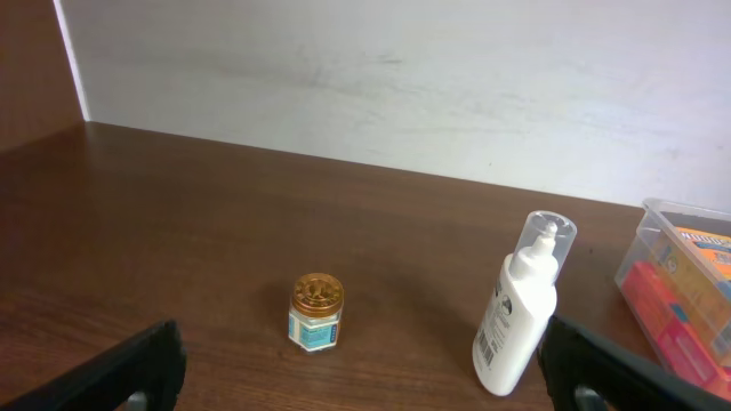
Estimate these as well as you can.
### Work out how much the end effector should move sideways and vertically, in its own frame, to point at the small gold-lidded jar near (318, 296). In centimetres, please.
3.6cm left; 11.0cm down

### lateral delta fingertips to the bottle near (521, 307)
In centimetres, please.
9.8cm right

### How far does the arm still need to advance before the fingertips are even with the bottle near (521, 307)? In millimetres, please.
109mm

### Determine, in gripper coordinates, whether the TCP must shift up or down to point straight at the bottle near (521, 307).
down

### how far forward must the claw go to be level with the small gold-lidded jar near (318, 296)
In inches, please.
5.8in

